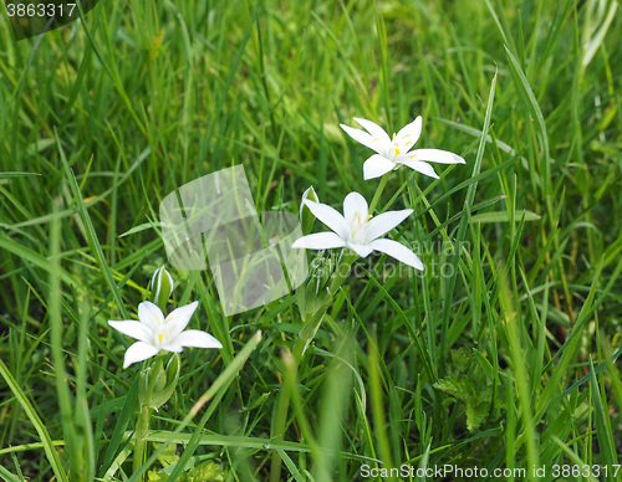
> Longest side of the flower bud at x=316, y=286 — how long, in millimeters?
about 21 mm
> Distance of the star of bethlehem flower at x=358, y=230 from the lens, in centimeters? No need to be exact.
about 26 cm
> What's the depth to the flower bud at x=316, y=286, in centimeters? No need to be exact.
about 26 cm
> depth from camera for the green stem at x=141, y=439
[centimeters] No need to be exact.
about 27 cm
